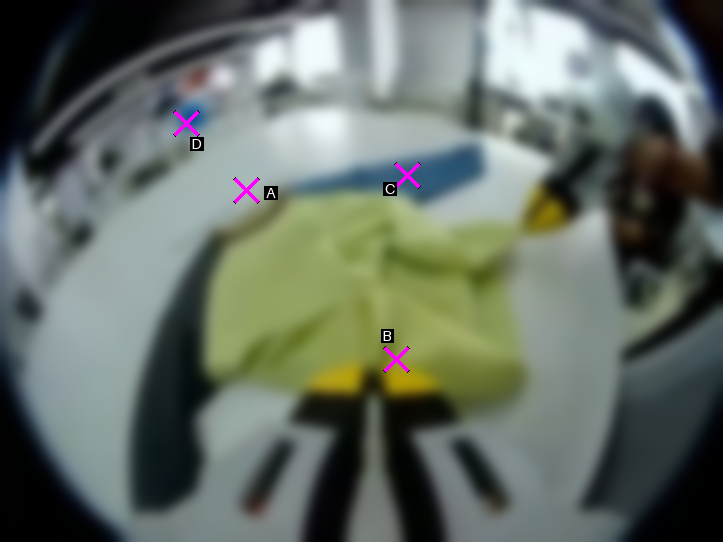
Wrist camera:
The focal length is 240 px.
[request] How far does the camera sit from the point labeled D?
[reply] The distance between the lens and the point labeled D is 138.4 cm.
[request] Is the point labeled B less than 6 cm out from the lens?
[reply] no
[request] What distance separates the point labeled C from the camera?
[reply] Looking through the camera, the point labeled C is about 36.3 cm away.
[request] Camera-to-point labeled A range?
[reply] The point labeled A has a depth from the camera of 37.6 cm.
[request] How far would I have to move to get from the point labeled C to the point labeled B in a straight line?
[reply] The direct distance between the point labeled C and the point labeled B works out to 31.2 cm.
